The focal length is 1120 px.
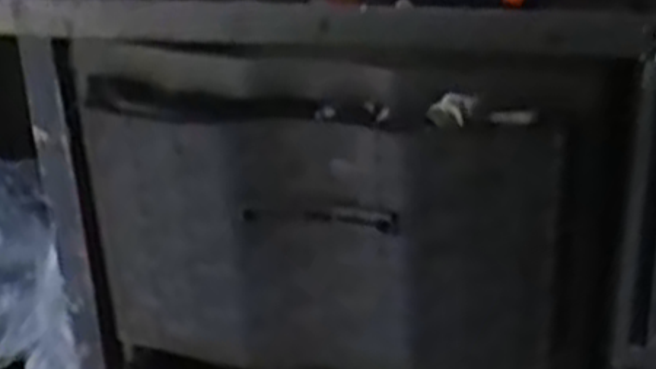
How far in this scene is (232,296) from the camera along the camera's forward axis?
0.740 m

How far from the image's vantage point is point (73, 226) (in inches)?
30.53

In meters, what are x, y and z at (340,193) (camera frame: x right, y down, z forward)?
(0.008, 0.005, 0.681)

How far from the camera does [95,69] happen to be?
0.704 m

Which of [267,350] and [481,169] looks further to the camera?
[267,350]

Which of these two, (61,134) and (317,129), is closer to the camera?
(317,129)

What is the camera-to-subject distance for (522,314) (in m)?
0.711

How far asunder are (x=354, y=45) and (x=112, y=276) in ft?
0.850

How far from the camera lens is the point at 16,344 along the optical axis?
105.6 centimetres

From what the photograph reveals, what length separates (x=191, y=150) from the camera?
0.688 meters

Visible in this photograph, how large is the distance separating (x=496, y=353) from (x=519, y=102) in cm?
17.2

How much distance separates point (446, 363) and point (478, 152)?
156 mm

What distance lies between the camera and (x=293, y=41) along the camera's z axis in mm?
642

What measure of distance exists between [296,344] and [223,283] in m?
0.064

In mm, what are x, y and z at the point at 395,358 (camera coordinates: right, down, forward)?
(44, 113, 734)

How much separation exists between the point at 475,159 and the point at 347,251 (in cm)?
10.3

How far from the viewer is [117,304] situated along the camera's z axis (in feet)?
2.627

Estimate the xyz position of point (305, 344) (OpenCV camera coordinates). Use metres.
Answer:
(-0.015, 0.106, 0.748)

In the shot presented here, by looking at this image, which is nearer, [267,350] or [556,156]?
[556,156]

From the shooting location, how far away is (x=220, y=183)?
69.5 cm

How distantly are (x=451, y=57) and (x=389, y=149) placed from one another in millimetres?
66
